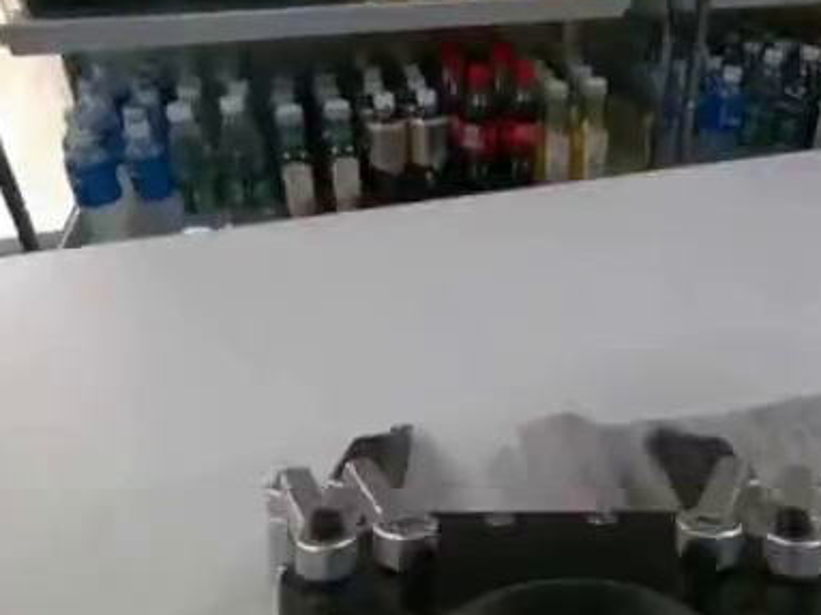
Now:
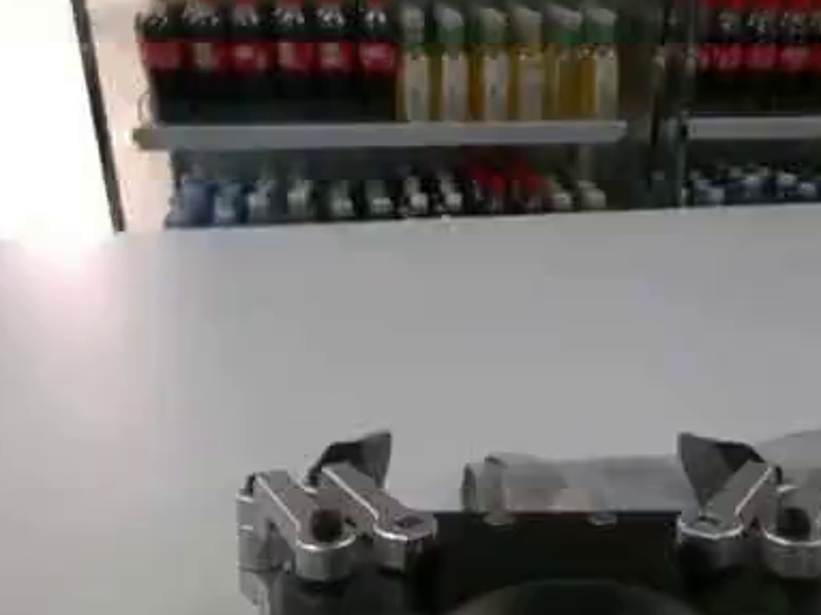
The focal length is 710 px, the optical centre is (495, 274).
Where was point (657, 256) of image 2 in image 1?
out of view
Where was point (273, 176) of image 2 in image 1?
[196, 75]
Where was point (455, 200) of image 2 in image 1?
[428, 99]
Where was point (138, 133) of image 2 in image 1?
[4, 32]
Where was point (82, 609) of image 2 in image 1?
out of view
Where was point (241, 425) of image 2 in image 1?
out of view
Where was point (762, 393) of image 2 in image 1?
out of view
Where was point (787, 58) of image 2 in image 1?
out of view
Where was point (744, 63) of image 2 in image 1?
out of view
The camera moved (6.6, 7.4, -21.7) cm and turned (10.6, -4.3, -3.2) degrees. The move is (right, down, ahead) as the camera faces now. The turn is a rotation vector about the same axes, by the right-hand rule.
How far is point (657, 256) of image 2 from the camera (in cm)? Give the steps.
Same point in image 1: out of view, so can't triangulate
Depth by eye ≈ 52.7 cm
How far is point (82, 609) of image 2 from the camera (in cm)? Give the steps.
Same point in image 1: out of view, so can't triangulate
Depth by eye ≈ 22.3 cm
